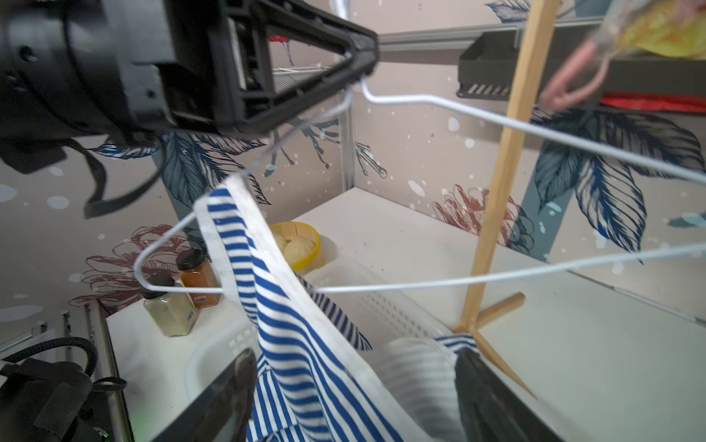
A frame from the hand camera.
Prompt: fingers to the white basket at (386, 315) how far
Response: 29.2 centimeters

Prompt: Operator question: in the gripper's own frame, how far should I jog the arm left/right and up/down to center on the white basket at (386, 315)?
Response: 4.6 centimeters right, 19.8 centimeters down

